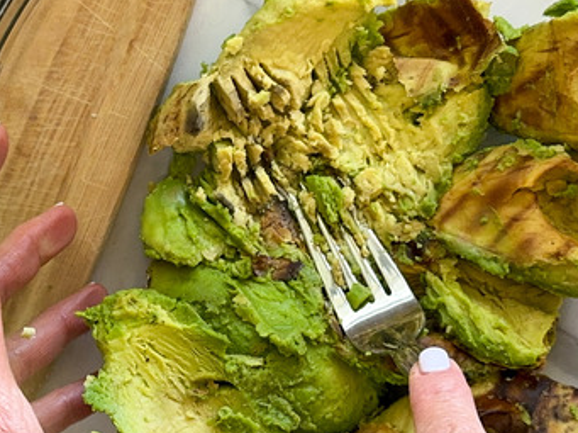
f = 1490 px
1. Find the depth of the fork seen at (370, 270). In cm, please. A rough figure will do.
Maybe 47cm.
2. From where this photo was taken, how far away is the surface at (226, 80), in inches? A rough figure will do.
The camera is 19in from the surface at (226, 80).
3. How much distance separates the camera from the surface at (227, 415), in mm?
468mm, roughly.
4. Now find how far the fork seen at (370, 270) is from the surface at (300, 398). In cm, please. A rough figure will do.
I'd say 5cm.
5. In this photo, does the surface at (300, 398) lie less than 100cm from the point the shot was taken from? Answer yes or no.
Yes
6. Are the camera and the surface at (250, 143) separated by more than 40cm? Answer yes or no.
Yes
